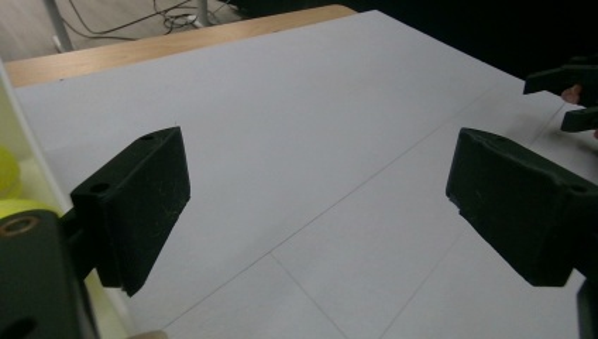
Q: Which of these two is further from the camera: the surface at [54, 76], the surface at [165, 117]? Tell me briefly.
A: The surface at [54, 76].
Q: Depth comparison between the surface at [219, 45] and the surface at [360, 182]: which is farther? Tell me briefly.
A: Probably the surface at [219, 45].
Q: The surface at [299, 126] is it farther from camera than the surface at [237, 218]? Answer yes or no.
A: yes
